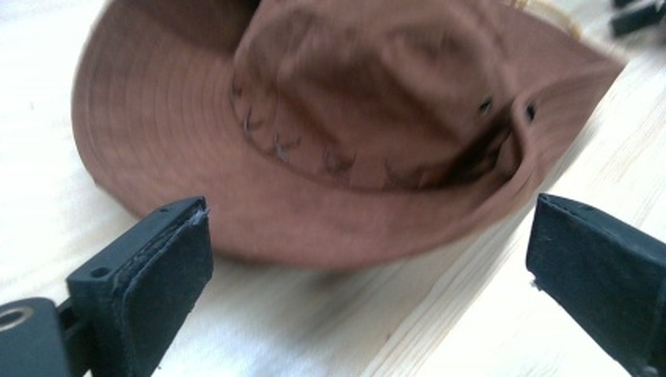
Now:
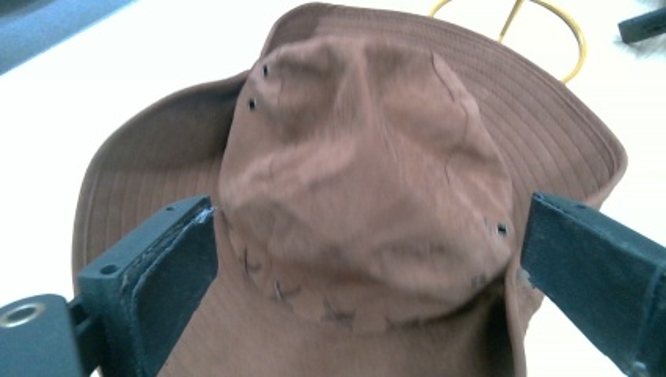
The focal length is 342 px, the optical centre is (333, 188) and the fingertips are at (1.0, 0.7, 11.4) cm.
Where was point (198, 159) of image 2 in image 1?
[218, 47]
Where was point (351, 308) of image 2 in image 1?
[351, 154]
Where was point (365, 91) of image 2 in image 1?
out of view
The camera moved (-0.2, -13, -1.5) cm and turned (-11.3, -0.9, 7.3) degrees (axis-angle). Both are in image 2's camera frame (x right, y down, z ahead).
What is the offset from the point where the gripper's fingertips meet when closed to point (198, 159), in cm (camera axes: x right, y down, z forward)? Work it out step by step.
In image 1: (218, 47)
Lens distortion: small
Without the rotation = (218, 47) rotated by (11.3, 0.9, -7.3) degrees = (189, -21)
Parallax in y = -21 - 159 = -180 px
Pixels from centre = -21 - 188 = -209 px
Depth = (focal length * move down - pixels from centre * move ahead) / parallax = (342 * (-13) - (-209) * (-1.5)) / (-180) = (-4446 - 313.5) / (-180) = -4759.5 / (-180) = 26.4 cm
Right of the camera = (x - centre x) * depth / focal length = (198 - 333) * 26.4 / 342 = -10.4 cm
Down from the camera = (y - centre y) * depth / focal length = (159 - 188) * 26.4 / 342 = -2.2 cm
From the fingertips = (right, down, depth) - fingertips = (-10.4, -2.2, 26.4) - (1.0, 0.7, 11.4) = (-11.4, -2.9, 15.0) cm
Between the fingers? no
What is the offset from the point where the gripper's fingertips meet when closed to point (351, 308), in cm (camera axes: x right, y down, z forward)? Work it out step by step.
In image 1: (351, 154)
Lens distortion: small
Without the rotation = (351, 154) rotated by (11.3, 0.9, -7.3) degrees = (348, 81)
Parallax in y = 81 - 308 = -227 px
Pixels from centre = 81 - 188 = -107 px
Depth = (focal length * move down - pixels from centre * move ahead) / parallax = (342 * (-13) - (-107) * (-1.5)) / (-227) = (-4446 - 160.5) / (-227) = -4606.5 / (-227) = 20.3 cm
Right of the camera = (x - centre x) * depth / focal length = (351 - 333) * 20.3 / 342 = 1.1 cm
Down from the camera = (y - centre y) * depth / focal length = (308 - 188) * 20.3 / 342 = 7.1 cm
From the fingertips = (right, down, depth) - fingertips = (1.1, 7.1, 20.3) - (1.0, 0.7, 11.4) = (0.1, 6.4, 8.9) cm
Between the fingers? no
